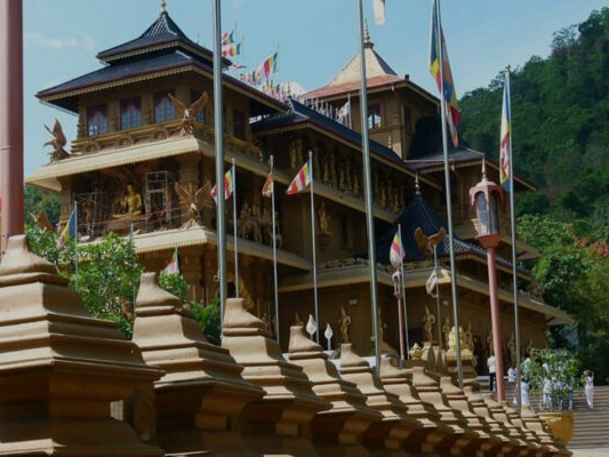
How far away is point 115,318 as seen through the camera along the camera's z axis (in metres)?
38.2

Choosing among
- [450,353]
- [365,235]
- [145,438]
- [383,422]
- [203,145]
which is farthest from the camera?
[365,235]

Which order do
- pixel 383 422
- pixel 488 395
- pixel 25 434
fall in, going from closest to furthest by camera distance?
pixel 25 434, pixel 383 422, pixel 488 395

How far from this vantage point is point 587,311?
79599 millimetres

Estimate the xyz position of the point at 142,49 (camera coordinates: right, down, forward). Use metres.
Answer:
(-6.37, -7.02, 52.46)

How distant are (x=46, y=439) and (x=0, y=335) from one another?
0.43m

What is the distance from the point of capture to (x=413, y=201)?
208ft

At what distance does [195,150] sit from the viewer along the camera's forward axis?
1905 inches

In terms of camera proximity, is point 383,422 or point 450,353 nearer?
point 383,422

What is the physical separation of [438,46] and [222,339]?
1863 cm

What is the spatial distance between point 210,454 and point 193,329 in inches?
24.9

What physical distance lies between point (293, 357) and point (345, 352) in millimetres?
1549

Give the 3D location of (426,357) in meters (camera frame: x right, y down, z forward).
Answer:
(2.70, 2.84, 29.52)

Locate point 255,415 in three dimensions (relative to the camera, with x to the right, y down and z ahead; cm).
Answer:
(-27, 101, 724)

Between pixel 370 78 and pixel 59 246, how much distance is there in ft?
101

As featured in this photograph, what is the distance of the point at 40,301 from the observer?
4.92 meters

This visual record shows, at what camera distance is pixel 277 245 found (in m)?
54.4

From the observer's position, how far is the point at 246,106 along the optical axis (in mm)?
54808

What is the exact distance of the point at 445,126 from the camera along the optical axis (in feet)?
81.8

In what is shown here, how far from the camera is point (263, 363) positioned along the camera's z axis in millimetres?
7437

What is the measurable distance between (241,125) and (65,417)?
49.9 metres

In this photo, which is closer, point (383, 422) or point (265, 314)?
point (383, 422)

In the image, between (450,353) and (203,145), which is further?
(203,145)
